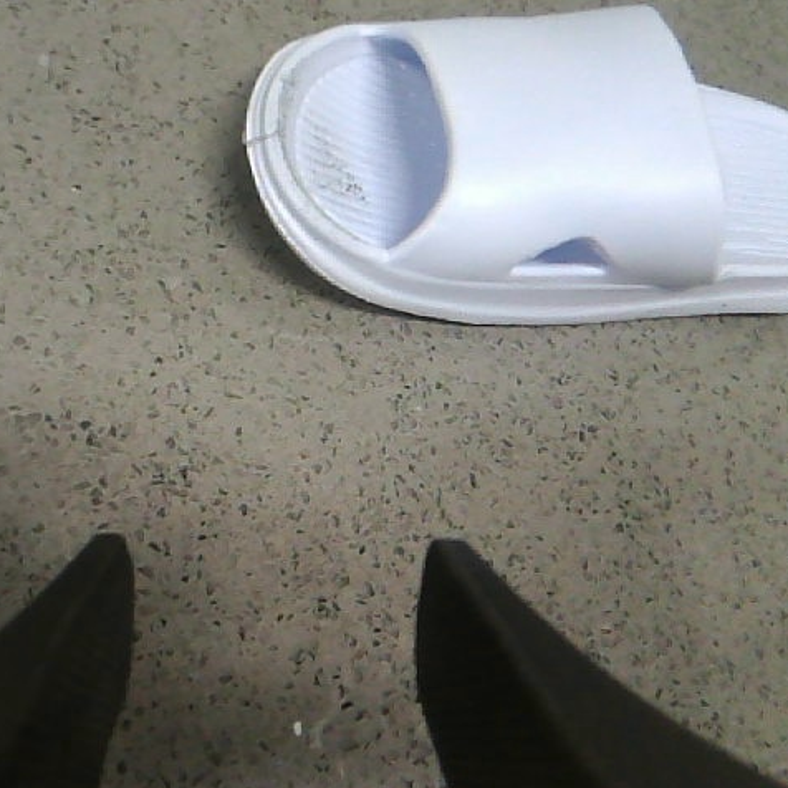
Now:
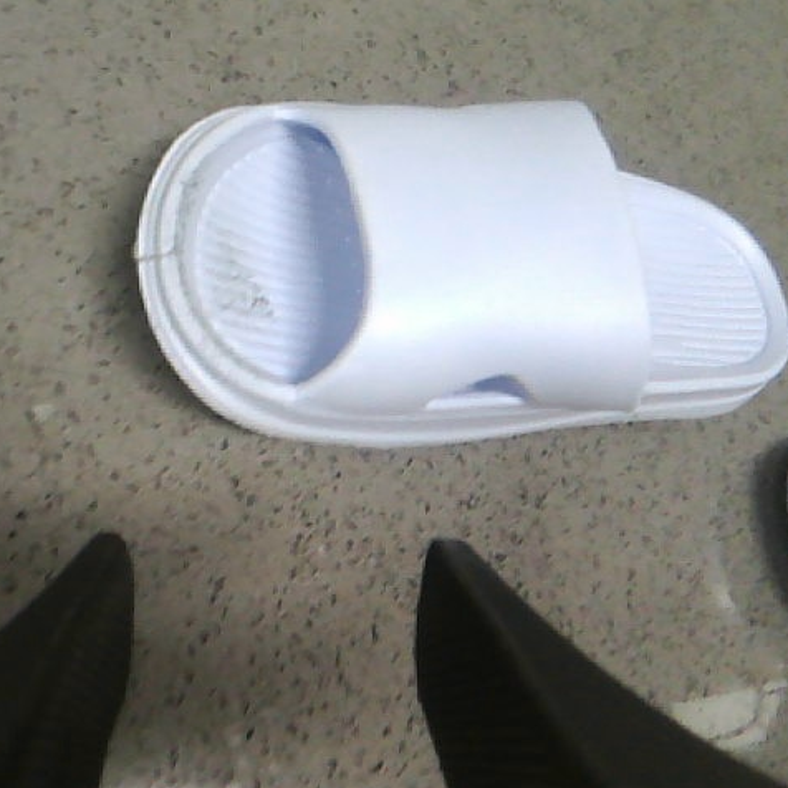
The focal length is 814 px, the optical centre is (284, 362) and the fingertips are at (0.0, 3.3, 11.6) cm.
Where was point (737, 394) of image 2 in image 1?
out of view
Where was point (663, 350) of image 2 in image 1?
[745, 243]
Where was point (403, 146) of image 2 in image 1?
[480, 47]
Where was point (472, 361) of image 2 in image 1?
[549, 222]
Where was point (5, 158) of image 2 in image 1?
[131, 82]
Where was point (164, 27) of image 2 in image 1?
out of view
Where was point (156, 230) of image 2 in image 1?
[261, 117]
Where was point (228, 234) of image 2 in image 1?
[323, 131]
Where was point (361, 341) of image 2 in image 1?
[445, 205]
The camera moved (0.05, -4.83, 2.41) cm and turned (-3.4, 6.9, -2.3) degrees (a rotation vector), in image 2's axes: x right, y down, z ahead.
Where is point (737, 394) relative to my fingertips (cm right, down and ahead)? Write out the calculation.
Same point in image 1: out of view, so can't triangulate
Estimated depth ≈ 27.8 cm
Right of the camera ≈ 15.3 cm
Down from the camera ≈ 1.1 cm
Offset = (right, down, depth) − fingertips = (15.3, 1.1, 27.8) − (0.0, 3.3, 11.6) = (15.3, -2.2, 16.2) cm
Between the fingers? no
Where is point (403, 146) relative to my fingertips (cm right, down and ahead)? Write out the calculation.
Same point in image 1: (480, 47)
Lens distortion: small
Corrected for the turn = (480, 47) rotated by (3.4, -6.9, 2.3) degrees = (396, 4)
Shift in y = 4 − 146 = -142 px
Pixels from centre = 4 − 362 = -358 px
Depth = (focal length × move down − pixels from centre × move ahead) / shift = (814 × (-4.83) − (-358) × 2.41) / (-142) = (-3931.62 − (-862.78)) / (-142) = -3068.84 / (-142) = 21.6 cm
Right of the camera = (x − centre x) × depth / focal length = (403 − 284) × 21.6 / 814 = 3.2 cm
Down from the camera = (y − centre y) × depth / focal length = (146 − 362) × 21.6 / 814 = -5.7 cm
Offset = (right, down, depth) − fingertips = (3.2, -5.7, 21.6) − (0.0, 3.3, 11.6) = (3.2, -9.0, 10.0) cm
Between the fingers? no
